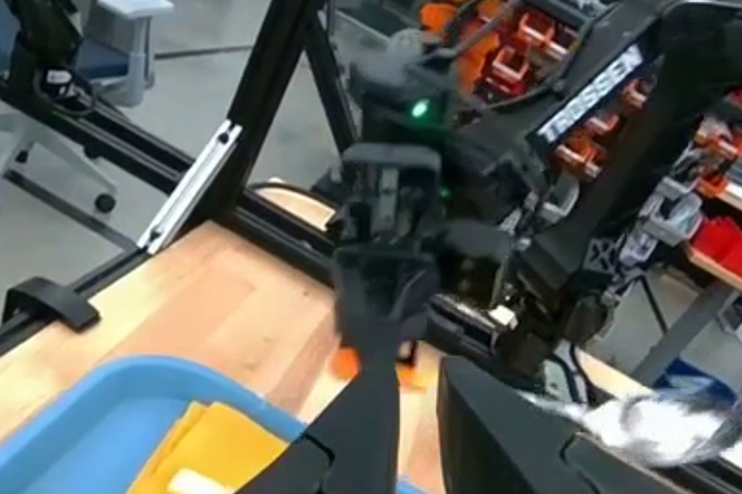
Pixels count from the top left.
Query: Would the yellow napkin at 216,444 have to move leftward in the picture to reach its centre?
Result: no
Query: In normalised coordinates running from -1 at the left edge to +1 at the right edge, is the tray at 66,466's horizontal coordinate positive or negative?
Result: negative
